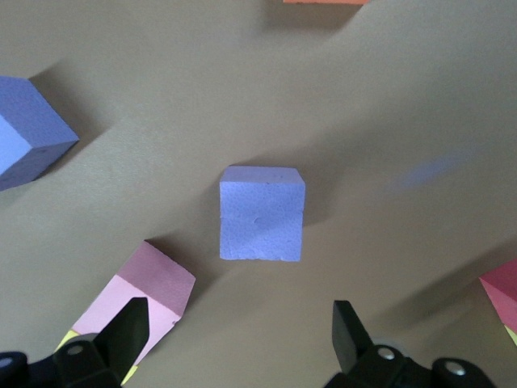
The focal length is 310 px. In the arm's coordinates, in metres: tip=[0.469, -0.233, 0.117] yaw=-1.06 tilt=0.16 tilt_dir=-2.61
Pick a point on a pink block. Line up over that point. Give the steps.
Pink block: at (499, 282)
Going straight down, the gripper lands at: (246, 260)
Error right in the picture ≈ 0.232 m
Error up in the picture ≈ -0.051 m
Picture right, in the arm's axes = (cos(yaw), sin(yaw)) = (cos(-1.06), sin(-1.06)) = (0.489, -0.872)
Picture up, in the arm's axes = (-sin(yaw), cos(yaw)) = (0.872, 0.489)
Move = error right × picture right + error up × picture up = 0.232 × (0.489, -0.872) + (-0.051) × (0.872, 0.489) = (0.069, -0.227) m
Goal = tip + move = (0.469, -0.233) + (0.069, -0.227) = (0.538, -0.460) m
Length of the move = √(0.069² + (-0.227)²) = 0.237 m
Lined up before moving (within 0.02 m)? 0.237 ≥ 0.02, so no
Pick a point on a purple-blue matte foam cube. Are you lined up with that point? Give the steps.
Purple-blue matte foam cube: at (262, 198)
Going straight down, the gripper lands at: (246, 260)
Error right in the picture ≈ 0.013 m
Error up in the picture ≈ 0.047 m
Picture right, in the arm's axes = (cos(yaw), sin(yaw)) = (cos(-1.06), sin(-1.06)) = (0.489, -0.872)
Picture up, in the arm's axes = (-sin(yaw), cos(yaw)) = (0.872, 0.489)
Move = error right × picture right + error up × picture up = 0.013 × (0.489, -0.872) + 0.047 × (0.872, 0.489) = (0.047, 0.012) m
Goal = tip + move = (0.469, -0.233) + (0.047, 0.012) = (0.516, -0.221) m
Length of the move = √(0.047² + 0.012²) = 0.049 m
Lined up (within 0.02 m)? 0.049 ≥ 0.02, so no
